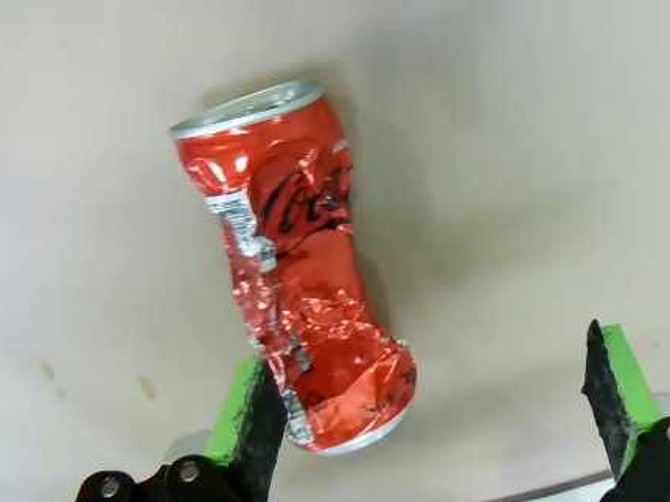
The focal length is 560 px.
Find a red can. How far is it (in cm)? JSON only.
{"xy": [266, 156], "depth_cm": 17.6}
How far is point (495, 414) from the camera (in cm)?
23.7
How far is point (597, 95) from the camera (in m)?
0.192
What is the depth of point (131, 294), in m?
0.220
